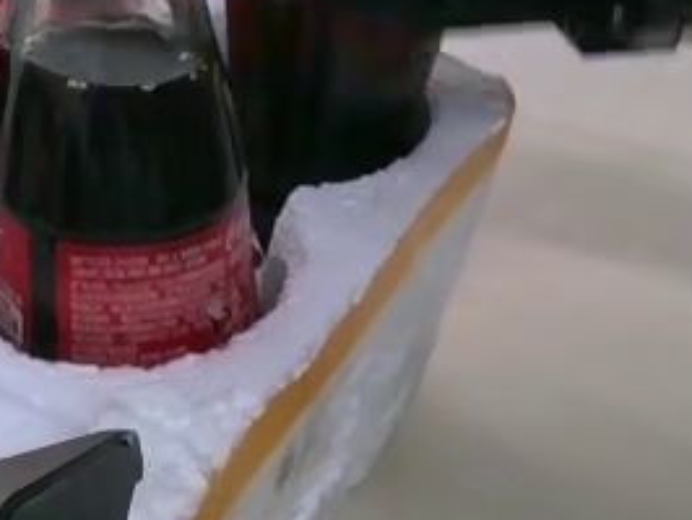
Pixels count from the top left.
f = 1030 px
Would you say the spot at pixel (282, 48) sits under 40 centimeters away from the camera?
yes
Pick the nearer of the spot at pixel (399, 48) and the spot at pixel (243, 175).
spot at pixel (243, 175)
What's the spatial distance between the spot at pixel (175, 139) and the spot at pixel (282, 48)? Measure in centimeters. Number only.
5.9
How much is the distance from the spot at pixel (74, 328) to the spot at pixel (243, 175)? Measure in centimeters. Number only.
4.1
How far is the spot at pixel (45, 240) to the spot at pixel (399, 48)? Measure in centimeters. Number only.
9.1
